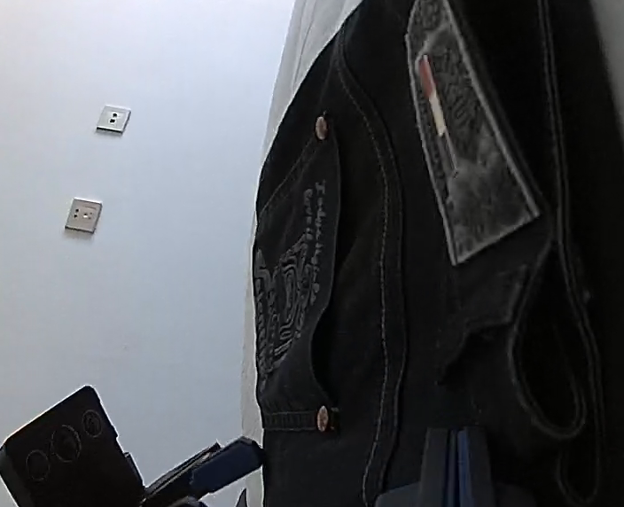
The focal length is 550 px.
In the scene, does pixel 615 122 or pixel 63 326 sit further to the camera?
pixel 63 326

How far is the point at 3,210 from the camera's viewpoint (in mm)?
1383

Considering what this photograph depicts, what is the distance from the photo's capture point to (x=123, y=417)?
1249mm

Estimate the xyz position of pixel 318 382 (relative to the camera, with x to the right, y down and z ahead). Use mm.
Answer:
(2, 53, 224)

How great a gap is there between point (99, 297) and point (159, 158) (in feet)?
1.588

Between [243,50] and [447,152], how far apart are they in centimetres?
205.1

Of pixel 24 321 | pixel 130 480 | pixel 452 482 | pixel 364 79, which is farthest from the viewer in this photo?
pixel 24 321

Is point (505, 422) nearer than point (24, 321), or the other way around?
point (505, 422)

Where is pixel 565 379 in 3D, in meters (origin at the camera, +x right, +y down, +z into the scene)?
(0.051, 0.026, 0.101)

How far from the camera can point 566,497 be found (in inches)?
3.76

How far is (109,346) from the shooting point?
1.320 m

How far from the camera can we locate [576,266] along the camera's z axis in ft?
0.342

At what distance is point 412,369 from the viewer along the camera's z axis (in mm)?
165

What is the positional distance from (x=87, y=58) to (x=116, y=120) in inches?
12.88

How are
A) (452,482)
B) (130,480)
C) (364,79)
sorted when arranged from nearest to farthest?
(452,482) < (364,79) < (130,480)

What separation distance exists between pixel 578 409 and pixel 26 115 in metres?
1.824

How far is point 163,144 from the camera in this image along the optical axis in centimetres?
167.1

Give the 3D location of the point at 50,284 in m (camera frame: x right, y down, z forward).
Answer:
(-0.711, 0.065, 1.340)

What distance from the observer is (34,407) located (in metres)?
1.184

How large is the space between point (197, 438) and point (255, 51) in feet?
4.740

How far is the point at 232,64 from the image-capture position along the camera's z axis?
195.9cm

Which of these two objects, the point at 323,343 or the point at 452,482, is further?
the point at 323,343

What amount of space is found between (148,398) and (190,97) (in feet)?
3.334
